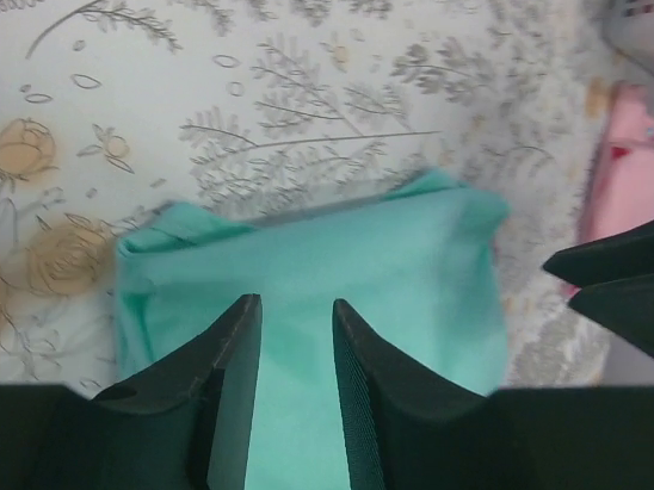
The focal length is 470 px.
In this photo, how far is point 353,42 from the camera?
229 mm

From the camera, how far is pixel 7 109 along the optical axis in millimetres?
138

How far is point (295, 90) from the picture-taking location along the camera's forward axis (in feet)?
0.692

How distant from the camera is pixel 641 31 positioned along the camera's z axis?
389 millimetres

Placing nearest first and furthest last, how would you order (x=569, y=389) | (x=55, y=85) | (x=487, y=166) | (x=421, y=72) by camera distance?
(x=569, y=389) → (x=55, y=85) → (x=421, y=72) → (x=487, y=166)

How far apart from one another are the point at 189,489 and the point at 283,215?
6.65 inches

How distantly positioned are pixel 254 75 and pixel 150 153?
0.184 feet

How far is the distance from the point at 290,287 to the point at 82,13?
0.123 metres

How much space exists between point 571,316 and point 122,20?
528 mm

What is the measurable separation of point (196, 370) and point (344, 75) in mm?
182

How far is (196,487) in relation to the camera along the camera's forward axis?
6.1 centimetres

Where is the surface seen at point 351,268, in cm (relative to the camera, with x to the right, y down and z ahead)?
(1.1, 1.1, 22.1)

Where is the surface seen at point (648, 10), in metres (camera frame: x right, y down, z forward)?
(0.250, -0.183, 0.380)

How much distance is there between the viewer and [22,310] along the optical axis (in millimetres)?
152

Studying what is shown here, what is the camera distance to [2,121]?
0.452 ft

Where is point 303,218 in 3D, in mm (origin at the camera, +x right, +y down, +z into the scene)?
(-12, -13, 231)

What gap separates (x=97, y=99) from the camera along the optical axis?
0.155 m

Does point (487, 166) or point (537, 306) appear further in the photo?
point (537, 306)

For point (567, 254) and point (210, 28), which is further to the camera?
point (567, 254)

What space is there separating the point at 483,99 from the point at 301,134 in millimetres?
158

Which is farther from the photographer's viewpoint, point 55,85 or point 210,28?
point 210,28

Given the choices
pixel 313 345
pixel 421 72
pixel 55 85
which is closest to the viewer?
pixel 55 85

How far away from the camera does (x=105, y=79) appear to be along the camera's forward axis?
0.156m
